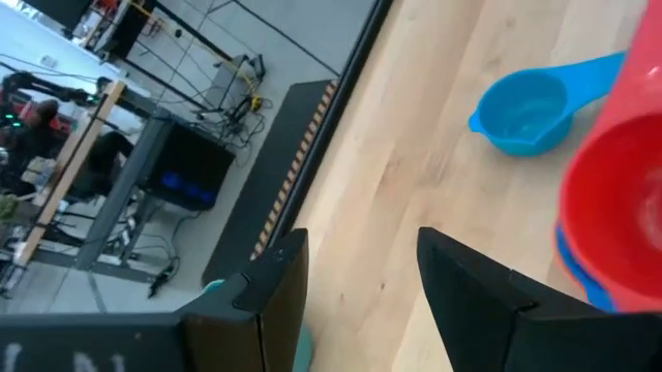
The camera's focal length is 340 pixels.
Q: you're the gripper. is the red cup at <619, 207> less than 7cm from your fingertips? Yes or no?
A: no
